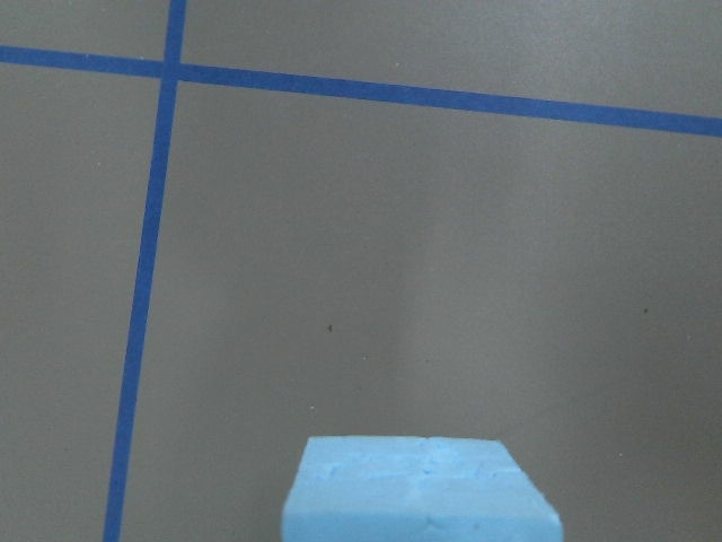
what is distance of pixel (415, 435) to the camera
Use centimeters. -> 29.6 centimeters.
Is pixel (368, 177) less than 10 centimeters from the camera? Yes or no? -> No.
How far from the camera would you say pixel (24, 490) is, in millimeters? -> 313 millimeters.
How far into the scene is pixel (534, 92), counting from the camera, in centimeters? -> 29.0 centimeters.
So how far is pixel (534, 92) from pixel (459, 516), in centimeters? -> 24.2 centimeters.
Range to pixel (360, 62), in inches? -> 11.7 inches.
